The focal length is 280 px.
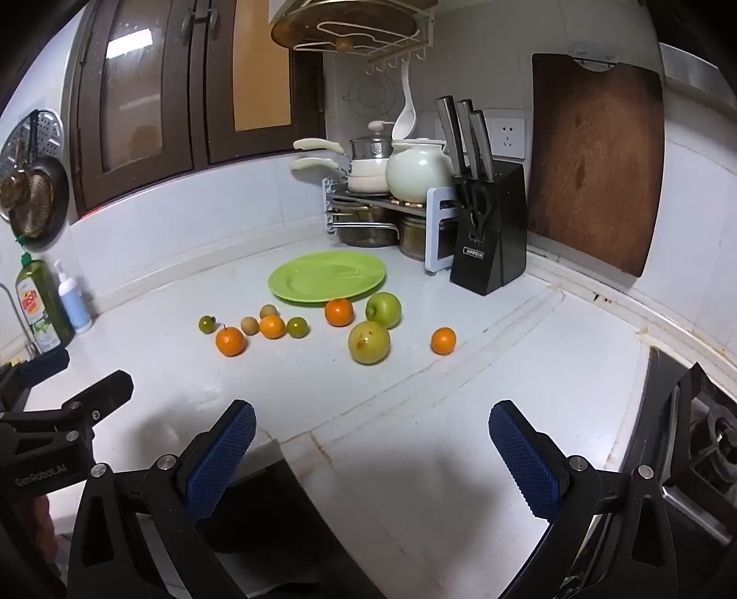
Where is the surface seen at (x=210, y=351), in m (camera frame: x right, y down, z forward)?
(-0.234, 0.049, 0.362)

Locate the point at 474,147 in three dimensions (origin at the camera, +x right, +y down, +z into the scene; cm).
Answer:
(14.9, -24.8, 34.4)

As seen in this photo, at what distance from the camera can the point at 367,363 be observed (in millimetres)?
338

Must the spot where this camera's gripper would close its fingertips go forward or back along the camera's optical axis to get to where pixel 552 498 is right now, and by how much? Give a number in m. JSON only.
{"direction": "back", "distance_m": 0.075}

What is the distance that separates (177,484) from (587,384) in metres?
0.396

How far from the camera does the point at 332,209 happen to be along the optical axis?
0.683m

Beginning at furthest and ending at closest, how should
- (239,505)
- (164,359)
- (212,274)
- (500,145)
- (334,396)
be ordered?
1. (212,274)
2. (500,145)
3. (164,359)
4. (334,396)
5. (239,505)

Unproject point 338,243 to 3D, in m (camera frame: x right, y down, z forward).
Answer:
(-0.089, -0.192, 0.728)

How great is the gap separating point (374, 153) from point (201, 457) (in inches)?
26.70

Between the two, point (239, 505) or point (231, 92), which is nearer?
point (239, 505)

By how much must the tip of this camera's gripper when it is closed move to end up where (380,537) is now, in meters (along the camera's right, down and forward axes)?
(0.005, 0.128, 0.038)

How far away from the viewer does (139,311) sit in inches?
18.59

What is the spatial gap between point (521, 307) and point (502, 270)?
7.5 centimetres

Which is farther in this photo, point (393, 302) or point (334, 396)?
point (393, 302)

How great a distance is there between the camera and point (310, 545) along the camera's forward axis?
0.169 meters

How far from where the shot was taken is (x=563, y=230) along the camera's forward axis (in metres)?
0.434

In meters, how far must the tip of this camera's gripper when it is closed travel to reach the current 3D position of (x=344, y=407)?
0.166

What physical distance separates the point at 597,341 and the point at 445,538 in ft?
1.235

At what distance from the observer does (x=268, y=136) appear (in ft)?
2.086

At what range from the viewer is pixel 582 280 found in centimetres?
44.8

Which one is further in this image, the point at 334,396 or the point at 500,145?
the point at 500,145

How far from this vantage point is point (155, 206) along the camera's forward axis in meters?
0.494

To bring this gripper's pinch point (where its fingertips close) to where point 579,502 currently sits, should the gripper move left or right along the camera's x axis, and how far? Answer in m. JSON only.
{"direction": "right", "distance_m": 0.052}

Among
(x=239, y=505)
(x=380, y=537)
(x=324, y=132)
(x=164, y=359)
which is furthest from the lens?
(x=324, y=132)

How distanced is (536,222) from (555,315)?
19.6 cm

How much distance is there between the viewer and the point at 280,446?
0.239 metres

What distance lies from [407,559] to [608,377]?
334 mm
